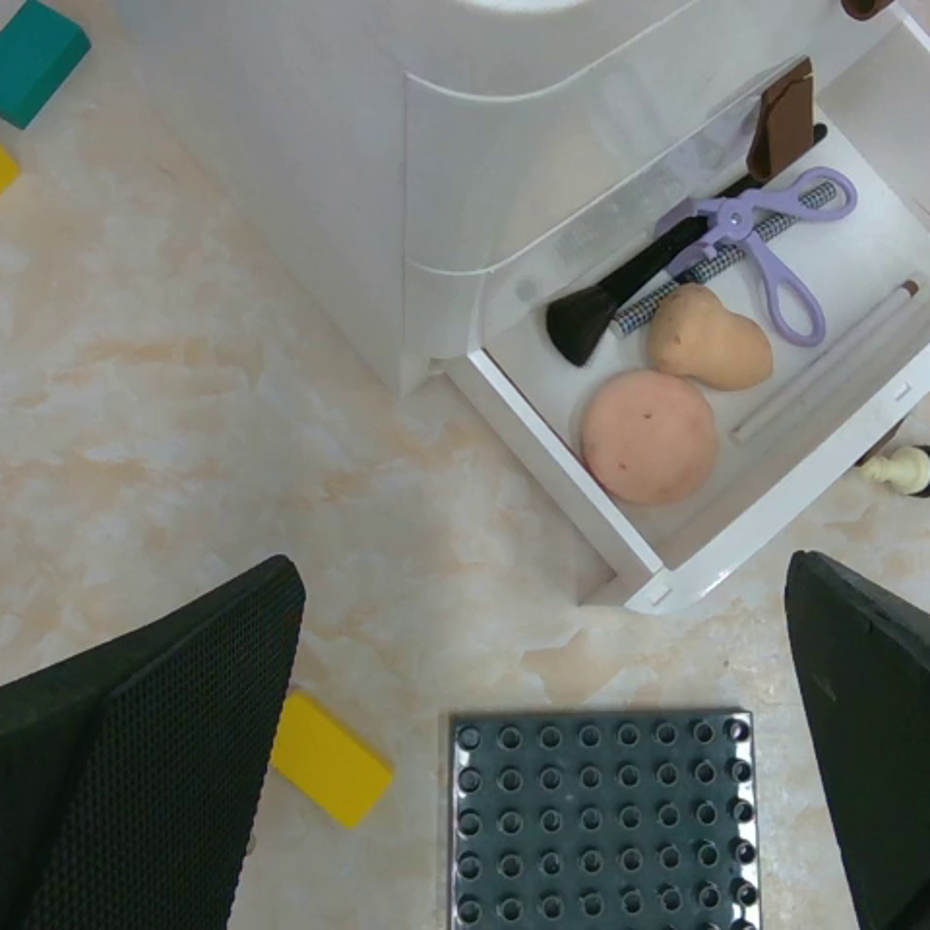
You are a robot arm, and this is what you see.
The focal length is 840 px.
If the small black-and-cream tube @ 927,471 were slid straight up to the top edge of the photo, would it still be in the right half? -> Yes.
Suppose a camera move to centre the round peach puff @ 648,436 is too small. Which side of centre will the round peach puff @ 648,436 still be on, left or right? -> Right.
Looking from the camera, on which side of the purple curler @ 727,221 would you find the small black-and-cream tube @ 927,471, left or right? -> Right.
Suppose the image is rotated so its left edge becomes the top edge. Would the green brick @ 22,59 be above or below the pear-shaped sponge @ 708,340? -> Above.
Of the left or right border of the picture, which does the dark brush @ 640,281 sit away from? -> Left.
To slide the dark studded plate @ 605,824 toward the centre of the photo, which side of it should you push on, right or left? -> Right.
